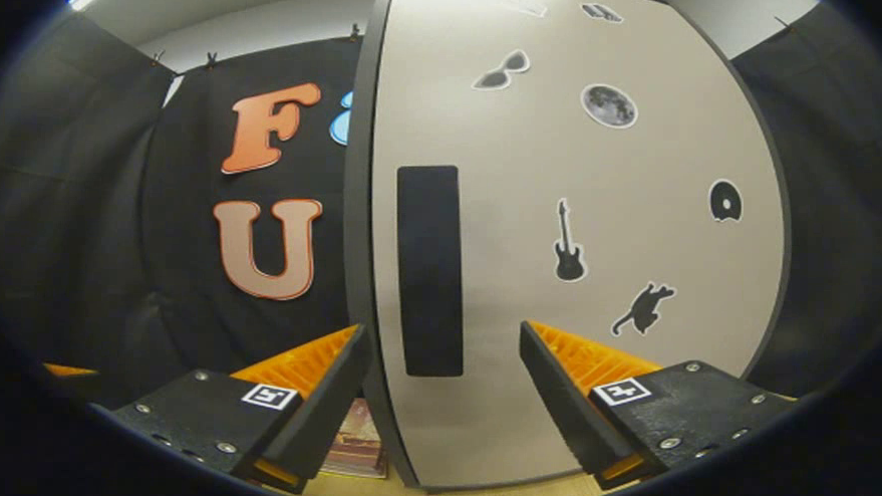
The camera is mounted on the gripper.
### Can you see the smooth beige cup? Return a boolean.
false

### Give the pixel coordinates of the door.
599,236

